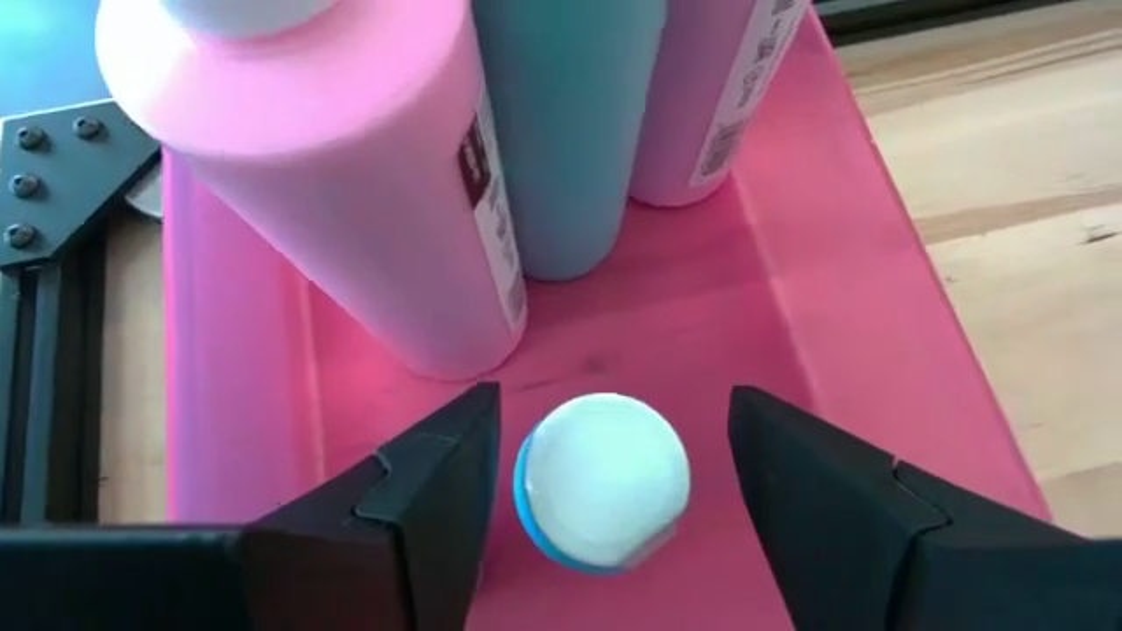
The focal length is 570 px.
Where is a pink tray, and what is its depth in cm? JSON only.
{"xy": [824, 263], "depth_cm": 18.1}
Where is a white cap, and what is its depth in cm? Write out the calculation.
Location: (602, 477)
Opposite edges: (537, 546), (664, 420)
Size in the image = √((664 - 537)² + (546 - 420)²) = 179 px
Actual size ≈ 2.7 cm
Depth = focal length · actual size / size in the image = 570 · 2.7 / 179 = 8.6 cm
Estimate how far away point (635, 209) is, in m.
0.214
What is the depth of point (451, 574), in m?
0.078
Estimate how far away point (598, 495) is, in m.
0.085
